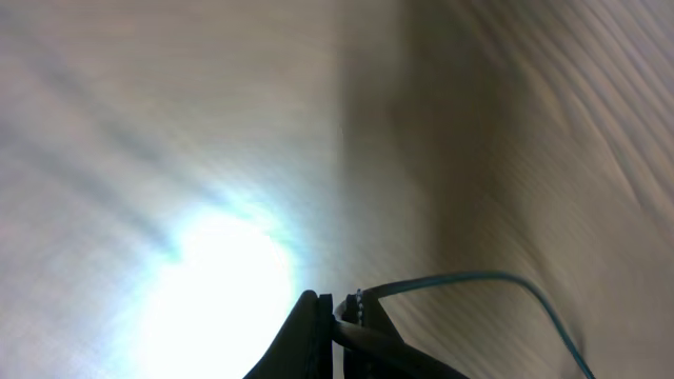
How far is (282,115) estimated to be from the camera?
0.719 feet

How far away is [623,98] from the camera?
235 millimetres

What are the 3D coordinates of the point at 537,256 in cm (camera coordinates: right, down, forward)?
(14.1, 4.7, 24.3)

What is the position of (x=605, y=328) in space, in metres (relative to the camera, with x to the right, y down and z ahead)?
(0.198, 0.104, 0.253)

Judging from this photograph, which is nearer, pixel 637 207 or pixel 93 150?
pixel 93 150

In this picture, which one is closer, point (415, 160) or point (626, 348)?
point (415, 160)

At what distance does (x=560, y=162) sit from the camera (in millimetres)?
236

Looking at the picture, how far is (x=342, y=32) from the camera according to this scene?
0.22 meters

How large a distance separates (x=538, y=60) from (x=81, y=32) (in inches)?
11.47

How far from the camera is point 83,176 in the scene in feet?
0.70

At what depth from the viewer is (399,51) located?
220 millimetres

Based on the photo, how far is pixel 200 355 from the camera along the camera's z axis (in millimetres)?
233

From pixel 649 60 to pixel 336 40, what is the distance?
216 millimetres

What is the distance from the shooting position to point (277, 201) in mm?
225

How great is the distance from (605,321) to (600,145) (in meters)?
0.13

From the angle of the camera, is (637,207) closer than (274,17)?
No

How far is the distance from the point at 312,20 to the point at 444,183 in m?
0.14
